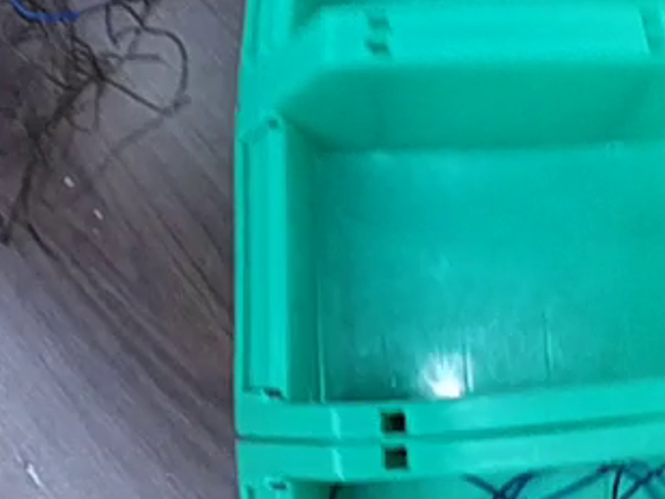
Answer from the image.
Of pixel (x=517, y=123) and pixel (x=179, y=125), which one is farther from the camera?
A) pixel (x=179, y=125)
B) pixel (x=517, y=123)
A
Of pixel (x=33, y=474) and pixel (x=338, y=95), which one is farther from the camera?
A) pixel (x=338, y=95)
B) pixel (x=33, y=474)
B
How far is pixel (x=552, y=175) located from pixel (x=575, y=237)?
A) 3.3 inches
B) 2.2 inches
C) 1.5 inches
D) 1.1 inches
D
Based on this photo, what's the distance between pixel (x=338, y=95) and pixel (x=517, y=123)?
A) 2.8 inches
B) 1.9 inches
A
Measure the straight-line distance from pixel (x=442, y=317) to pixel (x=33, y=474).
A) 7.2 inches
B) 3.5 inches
A
